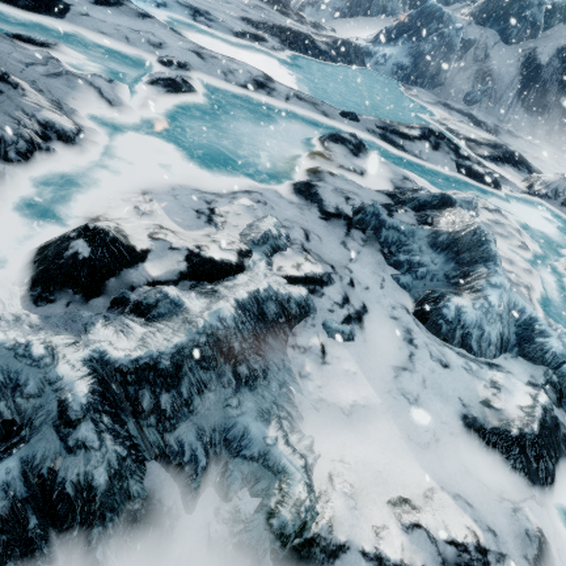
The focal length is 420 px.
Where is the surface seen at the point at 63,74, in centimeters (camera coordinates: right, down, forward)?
(-427, -409, 782)

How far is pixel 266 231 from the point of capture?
5.94 metres

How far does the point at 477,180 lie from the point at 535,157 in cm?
1300

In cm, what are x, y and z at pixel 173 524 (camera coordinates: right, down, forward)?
(-78, 171, 322)

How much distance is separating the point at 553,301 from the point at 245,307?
853 cm

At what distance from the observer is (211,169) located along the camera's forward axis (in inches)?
310

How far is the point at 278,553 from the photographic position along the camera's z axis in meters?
3.28

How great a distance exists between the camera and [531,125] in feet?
105

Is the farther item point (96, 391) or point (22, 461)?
point (96, 391)

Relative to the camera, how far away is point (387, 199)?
882cm

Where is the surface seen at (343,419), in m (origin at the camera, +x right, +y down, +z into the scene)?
(0.63, 1.37, 4.46)

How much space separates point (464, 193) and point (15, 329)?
863 centimetres

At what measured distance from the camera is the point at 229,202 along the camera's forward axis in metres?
6.49

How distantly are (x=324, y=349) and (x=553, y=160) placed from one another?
98.2 feet

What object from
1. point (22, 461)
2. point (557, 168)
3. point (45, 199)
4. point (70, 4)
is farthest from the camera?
point (557, 168)

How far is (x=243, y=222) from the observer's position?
627 cm

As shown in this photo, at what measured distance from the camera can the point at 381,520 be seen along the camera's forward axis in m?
3.70

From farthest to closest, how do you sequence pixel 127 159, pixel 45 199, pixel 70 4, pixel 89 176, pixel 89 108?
pixel 70 4, pixel 89 108, pixel 127 159, pixel 89 176, pixel 45 199

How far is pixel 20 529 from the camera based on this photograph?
269 cm

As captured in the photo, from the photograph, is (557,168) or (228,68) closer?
(228,68)

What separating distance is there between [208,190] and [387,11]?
45.6m

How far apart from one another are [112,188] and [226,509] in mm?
4587

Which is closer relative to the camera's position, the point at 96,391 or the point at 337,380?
the point at 96,391
